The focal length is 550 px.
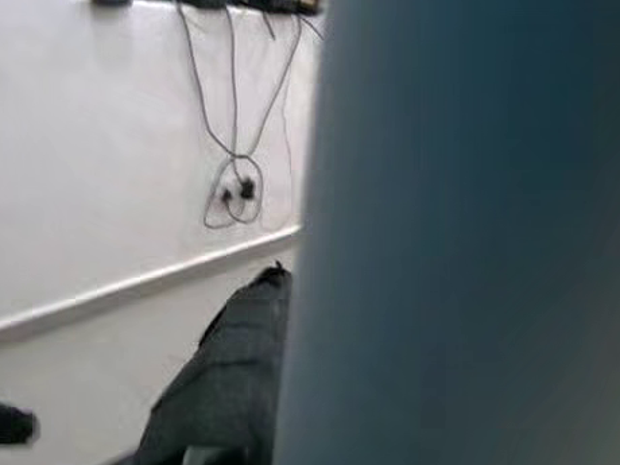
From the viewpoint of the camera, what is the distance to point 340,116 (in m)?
0.049

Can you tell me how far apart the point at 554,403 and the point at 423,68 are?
3.2 cm

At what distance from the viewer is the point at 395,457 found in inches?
2.17

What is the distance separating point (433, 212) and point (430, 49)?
0.013 meters

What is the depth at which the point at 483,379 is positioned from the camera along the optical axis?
0.160 ft

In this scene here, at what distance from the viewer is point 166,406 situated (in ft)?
0.237

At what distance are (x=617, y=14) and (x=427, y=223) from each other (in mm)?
21

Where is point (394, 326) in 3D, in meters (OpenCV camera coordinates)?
(0.008, 0.009, 0.050)

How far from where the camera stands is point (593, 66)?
3.9 centimetres

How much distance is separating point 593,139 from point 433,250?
0.050ft

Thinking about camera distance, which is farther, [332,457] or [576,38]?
[332,457]

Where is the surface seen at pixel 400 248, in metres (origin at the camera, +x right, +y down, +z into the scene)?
(0.008, 0.001, 0.048)

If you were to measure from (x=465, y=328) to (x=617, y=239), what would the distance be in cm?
1.4

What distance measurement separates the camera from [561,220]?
4.3 cm

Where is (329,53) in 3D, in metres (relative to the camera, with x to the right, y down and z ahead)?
(0.002, -0.016, 0.049)

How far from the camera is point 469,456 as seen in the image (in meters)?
0.052

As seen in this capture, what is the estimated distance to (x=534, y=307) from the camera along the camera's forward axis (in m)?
0.045

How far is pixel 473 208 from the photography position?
0.044 m

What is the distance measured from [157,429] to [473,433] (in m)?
0.040
